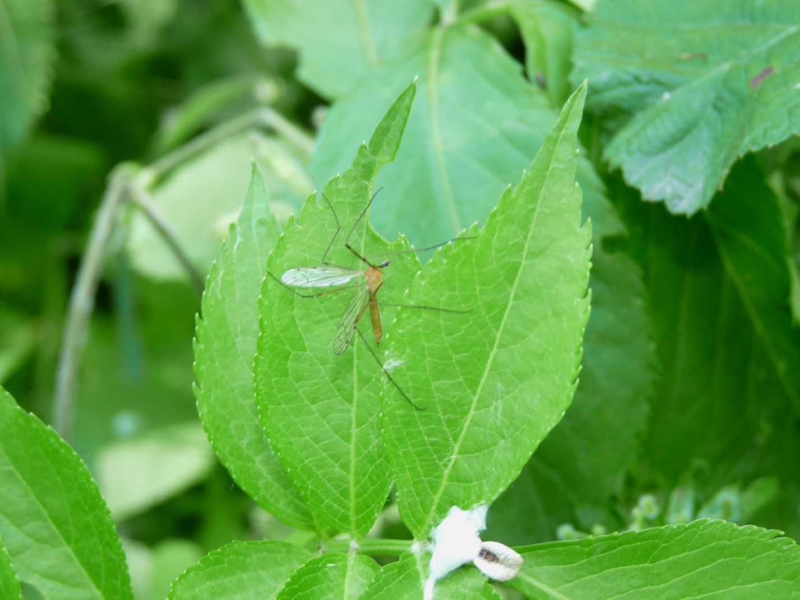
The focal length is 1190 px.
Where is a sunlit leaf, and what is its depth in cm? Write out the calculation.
Location: (306, 361)
Opposite edges: (319, 517), (406, 89)
Size in the image = sqrt((406 - 319)**2 + (517 - 89)**2) = 437 px
Physical size ~ 7.3 cm
Distance = focal length * physical size / size in the image = 1190 * 7.3 / 437 = 19.9 cm
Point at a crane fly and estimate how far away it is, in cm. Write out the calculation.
Location: (360, 295)
Opposite edges: (323, 194), (421, 409)
Size in the image = sqrt((421 - 323)**2 + (409 - 194)**2) = 236 px
Physical size ~ 4.1 cm
Distance = focal length * physical size / size in the image = 1190 * 4.1 / 236 = 20.7 cm
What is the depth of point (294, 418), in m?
0.197
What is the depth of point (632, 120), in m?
0.246
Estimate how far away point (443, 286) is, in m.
0.187
